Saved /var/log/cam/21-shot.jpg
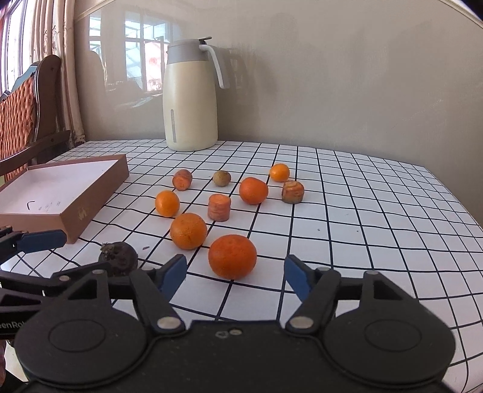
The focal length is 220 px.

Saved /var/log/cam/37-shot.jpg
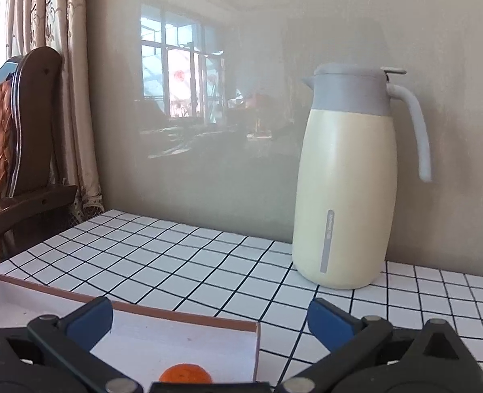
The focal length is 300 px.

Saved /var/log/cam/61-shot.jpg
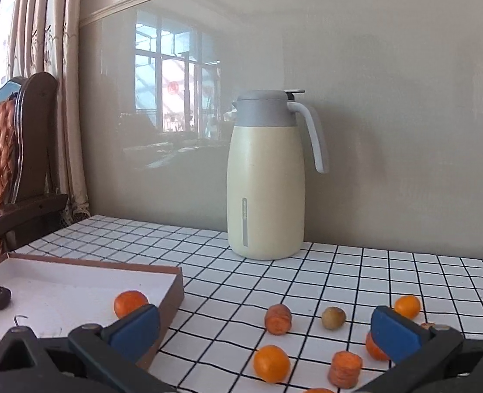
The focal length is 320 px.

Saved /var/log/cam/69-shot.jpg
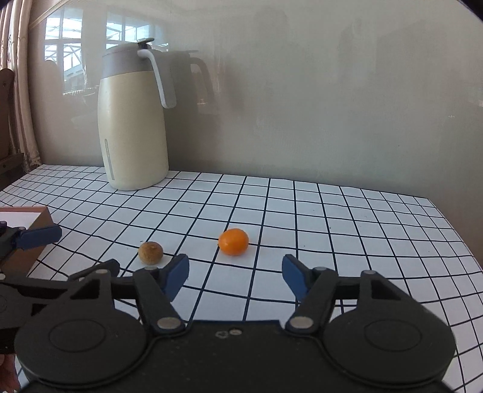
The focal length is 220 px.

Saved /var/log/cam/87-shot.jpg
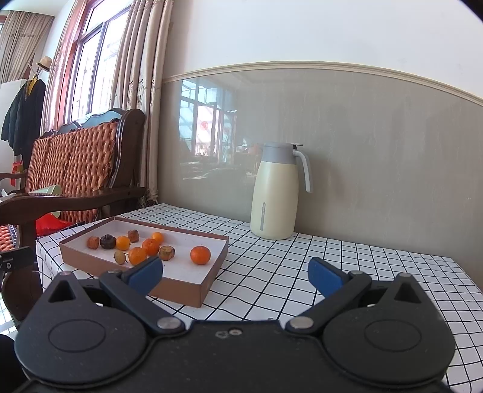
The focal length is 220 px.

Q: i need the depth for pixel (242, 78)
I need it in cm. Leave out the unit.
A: 72.2
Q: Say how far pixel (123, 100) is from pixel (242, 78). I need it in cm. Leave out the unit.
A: 57.8
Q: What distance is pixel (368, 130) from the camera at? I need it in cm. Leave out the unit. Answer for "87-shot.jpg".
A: 57.7
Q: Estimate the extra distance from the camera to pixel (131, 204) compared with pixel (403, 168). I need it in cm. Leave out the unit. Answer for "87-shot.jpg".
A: 33.5
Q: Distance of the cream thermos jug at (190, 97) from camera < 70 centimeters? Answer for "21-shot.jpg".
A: Yes.
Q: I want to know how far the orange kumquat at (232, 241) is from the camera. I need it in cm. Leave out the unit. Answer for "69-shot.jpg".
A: 24.5
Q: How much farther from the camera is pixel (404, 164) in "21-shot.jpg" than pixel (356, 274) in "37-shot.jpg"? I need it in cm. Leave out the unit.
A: 12.0
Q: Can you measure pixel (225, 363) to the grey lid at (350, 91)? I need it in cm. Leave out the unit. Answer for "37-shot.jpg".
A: 30.1
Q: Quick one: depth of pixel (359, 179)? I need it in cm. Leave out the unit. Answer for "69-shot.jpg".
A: 42.6
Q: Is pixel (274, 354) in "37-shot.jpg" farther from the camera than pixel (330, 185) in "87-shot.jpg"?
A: No.
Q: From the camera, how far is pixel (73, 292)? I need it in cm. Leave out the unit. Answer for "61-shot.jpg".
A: 41.7
